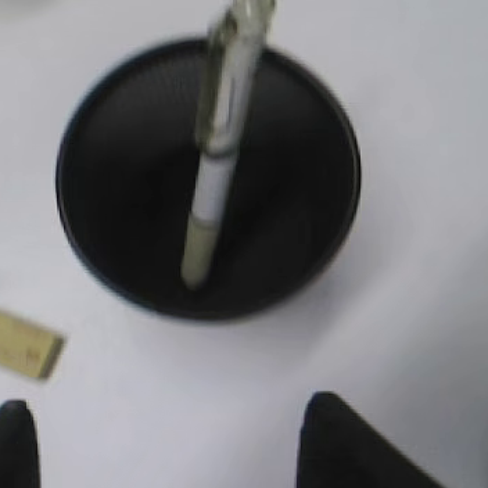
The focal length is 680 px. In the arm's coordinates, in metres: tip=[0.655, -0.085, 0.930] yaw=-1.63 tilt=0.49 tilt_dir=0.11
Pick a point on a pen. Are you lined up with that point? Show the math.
Pen: at (236, 40)
Going straight down, the gripper lands at: (197, 389)
Error right in the image ≈ 0.014 m
Error up in the image ≈ 0.095 m
Image right, in the arm's axes = (cos(yaw), sin(yaw)) = (cos(-1.63), sin(-1.63)) = (-0.059, -0.998)
Image up, in the arm's axes = (-sin(yaw), cos(yaw)) = (0.998, -0.059)
Move = error right × image right + error up × image up = 0.014 × (-0.059, -0.998) + 0.095 × (0.998, -0.059) = (0.094, -0.020) m
New position = tip + move = (0.655, -0.085) + (0.094, -0.020) = (0.749, -0.105) m
Length of the move = √(0.094² + (-0.020)²) = 0.096 m
Lined up (within 0.02 m)? 0.096 ≥ 0.02, so no
